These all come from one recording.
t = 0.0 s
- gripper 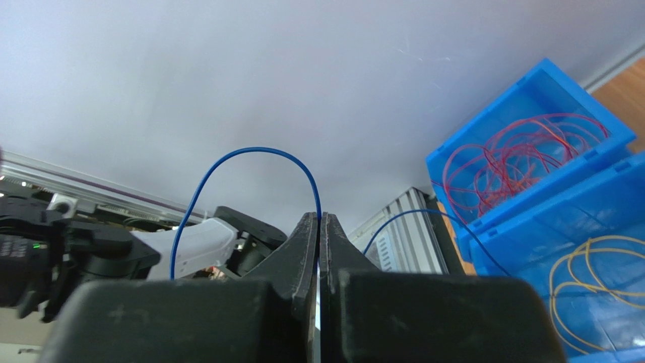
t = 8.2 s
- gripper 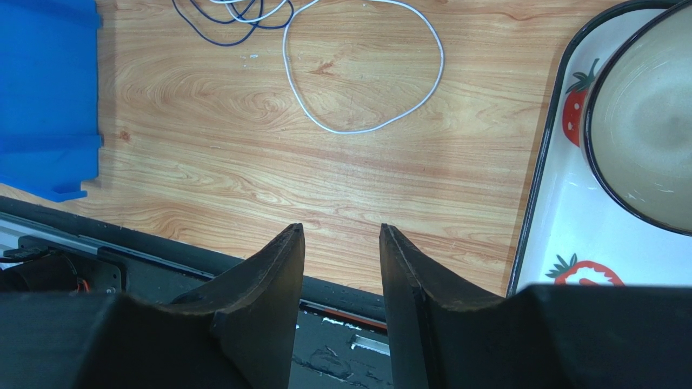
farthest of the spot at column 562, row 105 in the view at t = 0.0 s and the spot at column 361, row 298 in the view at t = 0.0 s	The spot at column 562, row 105 in the view at t = 0.0 s
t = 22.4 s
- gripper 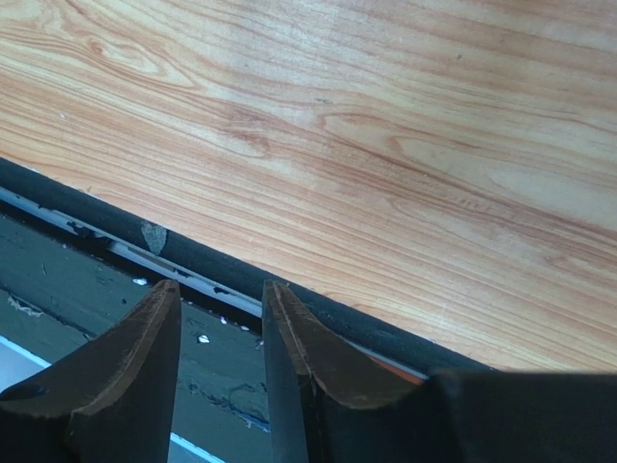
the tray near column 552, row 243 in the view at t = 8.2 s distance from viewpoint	10.7 in
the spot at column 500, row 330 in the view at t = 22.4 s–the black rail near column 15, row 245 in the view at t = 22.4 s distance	9.9 in
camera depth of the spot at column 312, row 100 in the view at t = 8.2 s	12.8 in
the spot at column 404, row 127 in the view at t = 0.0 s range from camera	22.0 in
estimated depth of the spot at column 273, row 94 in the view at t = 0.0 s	19.6 in
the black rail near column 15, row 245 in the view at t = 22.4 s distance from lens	11.0 in
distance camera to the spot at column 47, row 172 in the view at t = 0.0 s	22.5 in
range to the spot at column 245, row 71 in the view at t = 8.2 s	13.5 in
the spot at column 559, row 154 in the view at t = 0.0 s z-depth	18.0 in
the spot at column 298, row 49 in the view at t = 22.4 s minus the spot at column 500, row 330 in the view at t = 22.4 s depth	-1.3 in
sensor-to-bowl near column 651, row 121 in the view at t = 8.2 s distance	9.0 in
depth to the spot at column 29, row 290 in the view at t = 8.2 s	16.1 in
